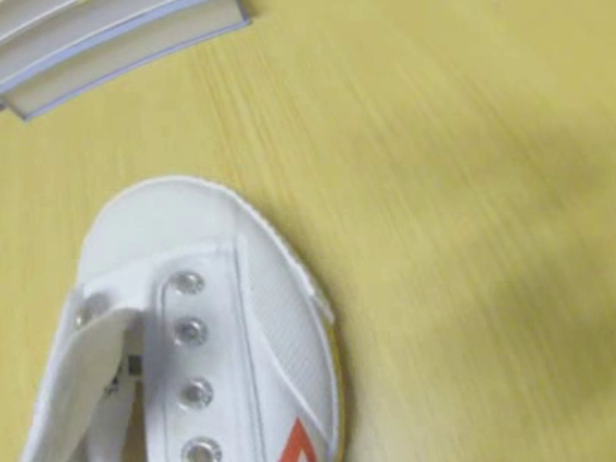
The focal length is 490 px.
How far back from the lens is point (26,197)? approximately 260 mm
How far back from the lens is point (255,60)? approximately 280 mm
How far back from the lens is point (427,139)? approximately 228 mm
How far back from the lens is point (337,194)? approximately 220 mm
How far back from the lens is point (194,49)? approximately 299 mm
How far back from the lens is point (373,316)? approximately 187 mm
